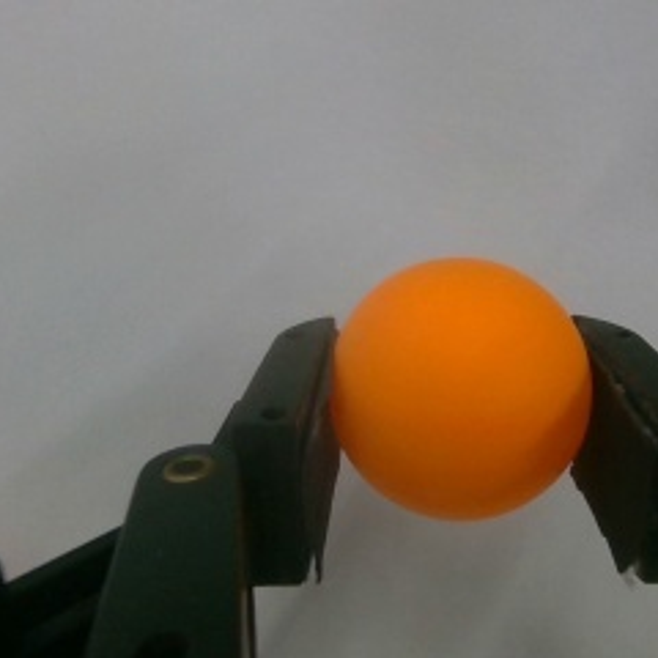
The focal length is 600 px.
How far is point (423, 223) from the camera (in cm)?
18.6
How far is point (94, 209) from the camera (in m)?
0.166
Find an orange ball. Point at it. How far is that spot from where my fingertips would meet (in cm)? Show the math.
Where the fingertips would meet: at (445, 368), depth ≈ 11.4 cm
Orange ball: at (461, 393), depth ≈ 6.5 cm
Forward = object depth − fingertip depth = 6.5 − 11.4 = -4.9 cm
Right of the fingertips ≈ -0.2 cm
Down from the fingertips ≈ 0.0 cm
Total distance = √(forward² + right² + down²) = √((-4.9)² + (-0.2)² + 0.0²) = 4.9 cm
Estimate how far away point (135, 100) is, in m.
0.188
